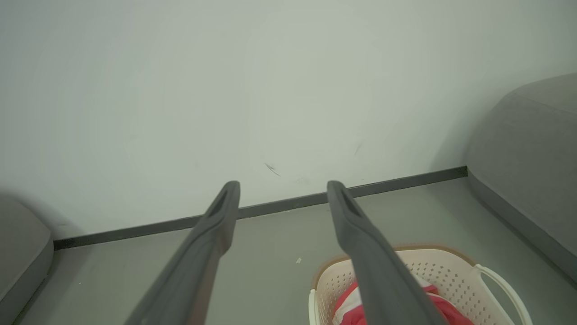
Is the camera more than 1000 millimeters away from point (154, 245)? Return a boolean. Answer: False
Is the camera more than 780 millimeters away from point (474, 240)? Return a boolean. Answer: False
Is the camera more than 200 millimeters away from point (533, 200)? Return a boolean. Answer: True
